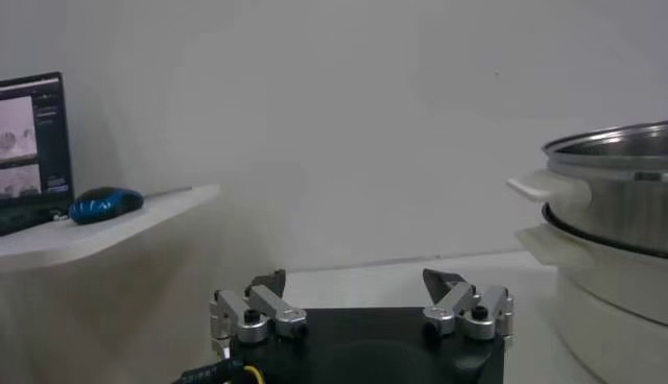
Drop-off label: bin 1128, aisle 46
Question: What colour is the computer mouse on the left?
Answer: blue and black

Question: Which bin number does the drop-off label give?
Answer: The label gives bin 1128.

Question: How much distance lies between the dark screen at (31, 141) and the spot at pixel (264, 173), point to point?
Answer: 43.0 cm

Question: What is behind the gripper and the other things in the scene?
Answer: There is a plain, light grey or white wall behind them.

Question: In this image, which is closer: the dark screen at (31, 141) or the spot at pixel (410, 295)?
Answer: The spot at pixel (410, 295)

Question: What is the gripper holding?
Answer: nothing

